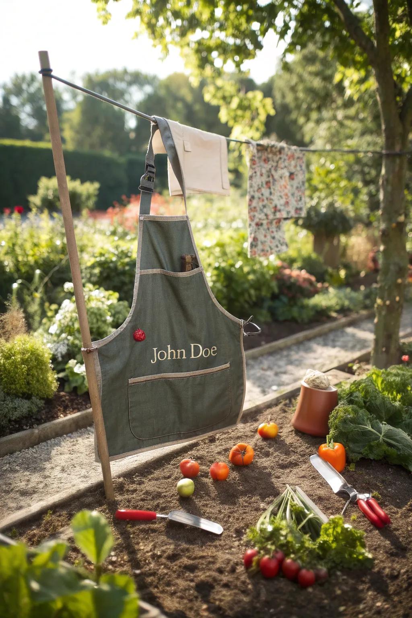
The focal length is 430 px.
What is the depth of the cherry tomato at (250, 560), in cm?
190.1
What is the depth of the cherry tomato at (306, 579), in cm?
177.8
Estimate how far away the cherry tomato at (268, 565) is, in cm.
182.8
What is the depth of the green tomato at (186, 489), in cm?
243.4
